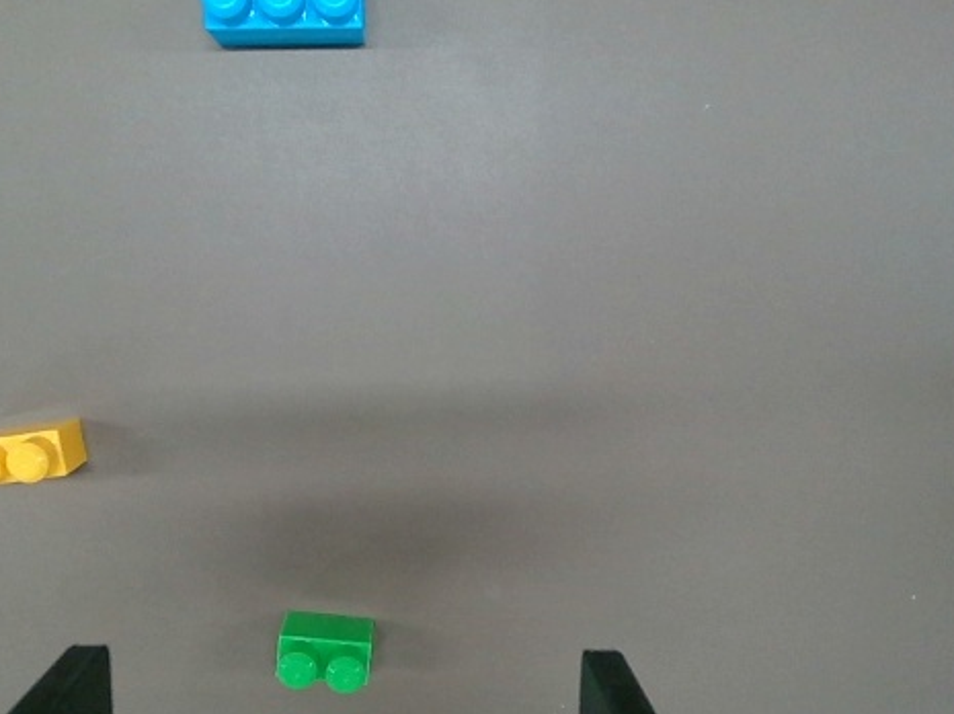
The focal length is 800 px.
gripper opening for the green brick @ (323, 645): 4.3 centimetres
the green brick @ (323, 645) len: 6.2 centimetres
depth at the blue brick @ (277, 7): 45.7 centimetres
